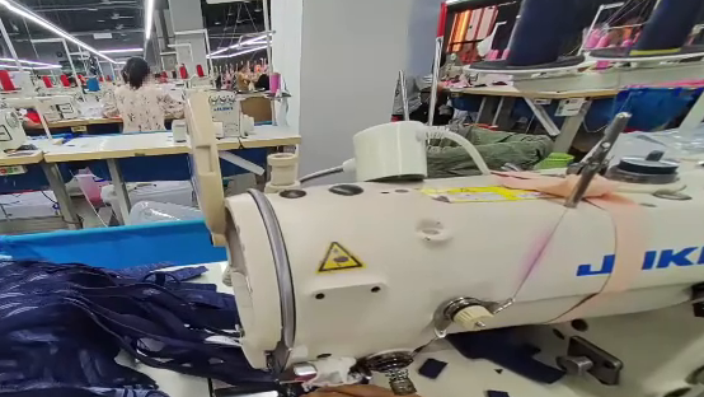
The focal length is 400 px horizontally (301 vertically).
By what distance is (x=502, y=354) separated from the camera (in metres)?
0.41

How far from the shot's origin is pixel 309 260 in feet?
0.60

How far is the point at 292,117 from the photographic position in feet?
7.78

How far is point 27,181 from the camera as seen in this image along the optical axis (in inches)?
67.70

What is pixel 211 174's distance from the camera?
224 mm

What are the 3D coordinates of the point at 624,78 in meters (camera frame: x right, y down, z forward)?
(0.287, -0.160, 0.632)

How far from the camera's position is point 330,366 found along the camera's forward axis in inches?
8.55

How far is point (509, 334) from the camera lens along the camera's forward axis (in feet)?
1.45

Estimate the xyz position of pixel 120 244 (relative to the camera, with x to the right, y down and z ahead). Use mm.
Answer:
(-463, 105, 745)

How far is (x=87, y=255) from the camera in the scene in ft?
2.20

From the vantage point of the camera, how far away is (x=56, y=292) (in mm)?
301

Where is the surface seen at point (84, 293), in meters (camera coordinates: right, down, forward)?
(-0.243, 0.107, 0.314)

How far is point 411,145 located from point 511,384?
0.966 feet
